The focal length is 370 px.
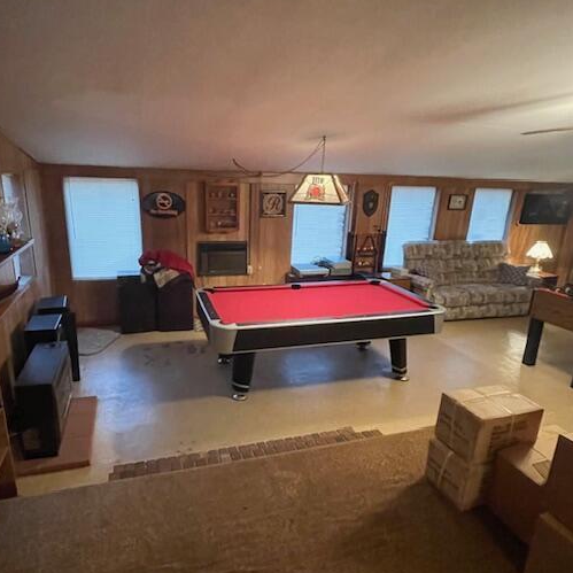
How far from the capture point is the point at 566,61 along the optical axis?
2615 millimetres

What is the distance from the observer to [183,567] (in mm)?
1462

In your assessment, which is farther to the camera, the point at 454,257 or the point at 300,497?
the point at 454,257

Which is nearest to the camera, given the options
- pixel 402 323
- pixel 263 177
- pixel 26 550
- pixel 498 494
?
pixel 26 550

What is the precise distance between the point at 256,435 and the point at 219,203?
3484mm

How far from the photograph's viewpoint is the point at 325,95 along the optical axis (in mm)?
2855

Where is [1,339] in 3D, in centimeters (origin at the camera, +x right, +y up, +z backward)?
(-214, -40, -264)

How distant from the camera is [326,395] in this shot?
11.4 ft

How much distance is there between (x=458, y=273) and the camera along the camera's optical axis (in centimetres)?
653

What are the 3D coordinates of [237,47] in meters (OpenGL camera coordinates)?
(-0.28, 1.32, -2.11)

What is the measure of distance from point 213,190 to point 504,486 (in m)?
4.63

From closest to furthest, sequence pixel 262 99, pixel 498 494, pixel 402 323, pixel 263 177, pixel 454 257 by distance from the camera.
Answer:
pixel 498 494 → pixel 262 99 → pixel 402 323 → pixel 263 177 → pixel 454 257

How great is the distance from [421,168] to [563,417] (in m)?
3.72

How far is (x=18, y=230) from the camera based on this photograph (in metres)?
2.83

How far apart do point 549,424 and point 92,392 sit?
4.01 meters

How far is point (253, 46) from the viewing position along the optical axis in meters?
2.11

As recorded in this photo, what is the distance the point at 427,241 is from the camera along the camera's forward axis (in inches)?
257

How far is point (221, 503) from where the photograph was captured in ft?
5.95

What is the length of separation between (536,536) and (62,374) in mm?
3028

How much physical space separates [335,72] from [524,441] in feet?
7.81

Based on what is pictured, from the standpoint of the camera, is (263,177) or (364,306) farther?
(263,177)

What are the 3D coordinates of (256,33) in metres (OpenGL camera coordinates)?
(-0.16, 1.31, -2.00)

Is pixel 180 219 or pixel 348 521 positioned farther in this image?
pixel 180 219
